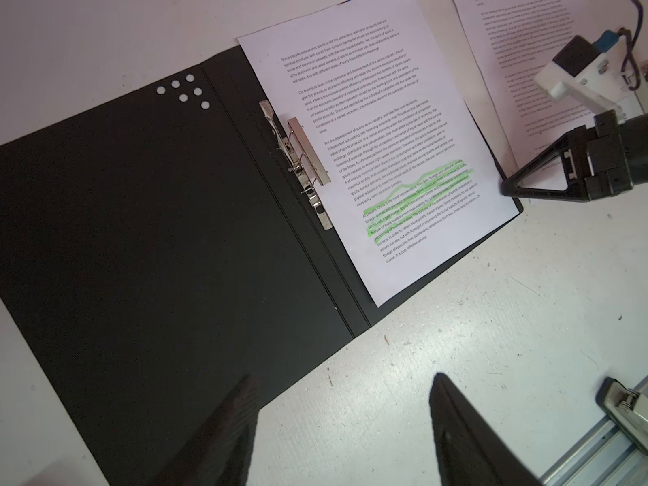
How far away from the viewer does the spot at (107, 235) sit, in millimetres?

261

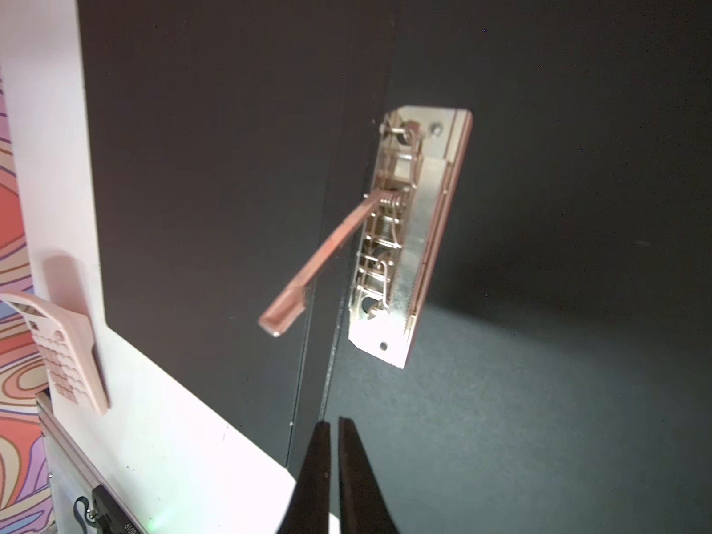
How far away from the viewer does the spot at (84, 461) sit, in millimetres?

389

